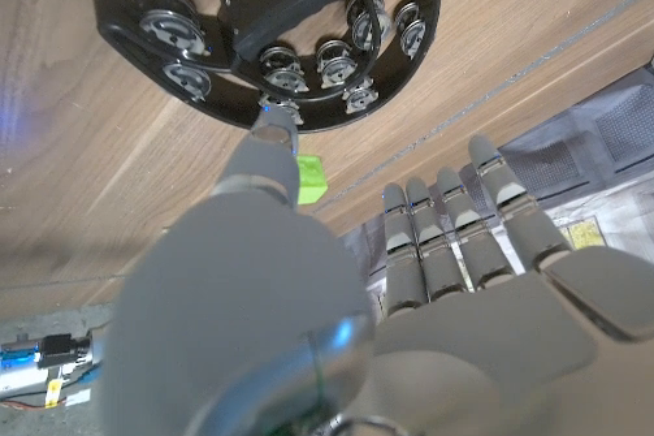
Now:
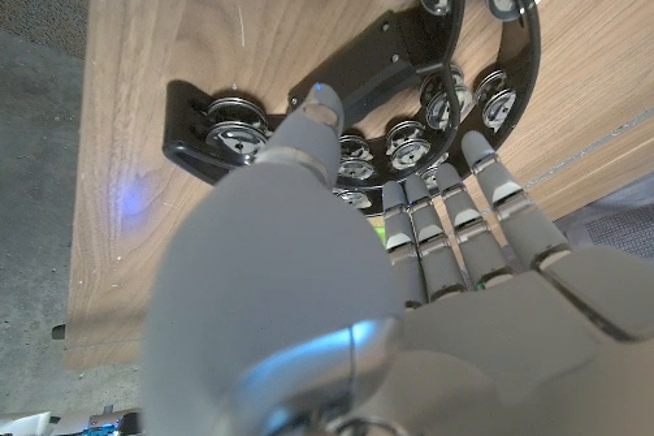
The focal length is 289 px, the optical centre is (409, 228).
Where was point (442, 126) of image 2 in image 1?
[366, 48]
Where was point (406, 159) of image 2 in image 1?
[335, 77]
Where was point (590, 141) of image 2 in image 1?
[493, 85]
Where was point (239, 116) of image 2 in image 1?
[172, 7]
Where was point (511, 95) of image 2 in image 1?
[422, 26]
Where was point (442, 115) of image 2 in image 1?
[366, 36]
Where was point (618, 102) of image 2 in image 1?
[511, 50]
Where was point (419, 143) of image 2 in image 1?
[346, 62]
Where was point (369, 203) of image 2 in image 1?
[302, 121]
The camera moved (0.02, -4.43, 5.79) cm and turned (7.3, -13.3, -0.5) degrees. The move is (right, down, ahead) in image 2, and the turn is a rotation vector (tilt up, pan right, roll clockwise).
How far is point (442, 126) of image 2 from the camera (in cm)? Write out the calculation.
Match in image 1: (366, 48)
Lens distortion: small, but non-square pixels can throw off triangulation
Depth by eye ≈ 22.4 cm
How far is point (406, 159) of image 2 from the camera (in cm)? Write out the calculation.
Match in image 1: (335, 77)
Lens distortion: small, but non-square pixels can throw off triangulation
Depth by eye ≈ 25.1 cm
